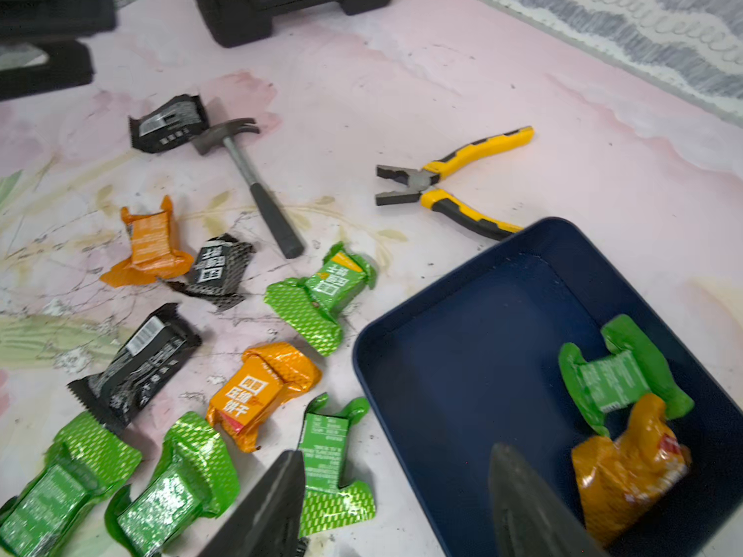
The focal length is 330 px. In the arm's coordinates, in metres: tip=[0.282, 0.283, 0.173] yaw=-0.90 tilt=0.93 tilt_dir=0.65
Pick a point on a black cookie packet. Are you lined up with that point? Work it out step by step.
Black cookie packet: pixel (216, 273)
Where the gripper would land if lowered straight down: (389, 462)
Gap right in the picture ≈ -0.142 m
Gap up in the picture ≈ 0.127 m
Picture right, in the arm's axes = (cos(yaw), sin(yaw)) = (cos(-0.90), sin(-0.90)) = (0.622, -0.783)
Picture up, in the arm's axes = (-sin(yaw), cos(yaw)) = (0.783, 0.622)
Move = gap right * picture right + gap up * picture up = -0.142 * (0.622, -0.783) + 0.127 * (0.783, 0.622) = (0.011, 0.190) m
Goal = tip + move = (0.282, 0.283) + (0.011, 0.190) = (0.293, 0.473) m
Length of the move = sqrt(0.011^2 + 0.190^2) = 0.190 m
Lined up (within 0.02 m)? 0.190 >= 0.02, so no
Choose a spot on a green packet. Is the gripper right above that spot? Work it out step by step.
Green packet: pixel (90, 461)
Where the gripper would land if lowered straight down: (389, 462)
Gap right in the picture ≈ -0.206 m
Gap up in the picture ≈ -0.001 m
Picture right, in the arm's axes = (cos(yaw), sin(yaw)) = (cos(-0.90), sin(-0.90)) = (0.622, -0.783)
Picture up, in the arm's axes = (-sin(yaw), cos(yaw)) = (0.783, 0.622)
Move = gap right * picture right + gap up * picture up = -0.206 * (0.622, -0.783) + (-0.001) * (0.783, 0.622) = (-0.129, 0.161) m
Goal = tip + move = (0.282, 0.283) + (-0.129, 0.161) = (0.153, 0.444) m
Length of the move = sqrt((-0.129)^2 + 0.161^2) = 0.206 m
Lined up (within 0.02 m)? 0.206 >= 0.02, so no
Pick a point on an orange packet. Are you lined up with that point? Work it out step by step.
Orange packet: pixel (278, 374)
Where the gripper would land if lowered straight down: (389, 462)
Gap right in the picture ≈ -0.082 m
Gap up in the picture ≈ 0.054 m
Picture right, in the arm's axes = (cos(yaw), sin(yaw)) = (cos(-0.90), sin(-0.90)) = (0.622, -0.783)
Picture up, in the arm's axes = (-sin(yaw), cos(yaw)) = (0.783, 0.622)
Move = gap right * picture right + gap up * picture up = -0.082 * (0.622, -0.783) + 0.054 * (0.783, 0.622) = (-0.009, 0.098) m
Goal = tip + move = (0.282, 0.283) + (-0.009, 0.098) = (0.273, 0.381) m
Length of the move = sqrt((-0.009)^2 + 0.098^2) = 0.098 m
Lined up (within 0.02 m)? 0.098 >= 0.02, so no
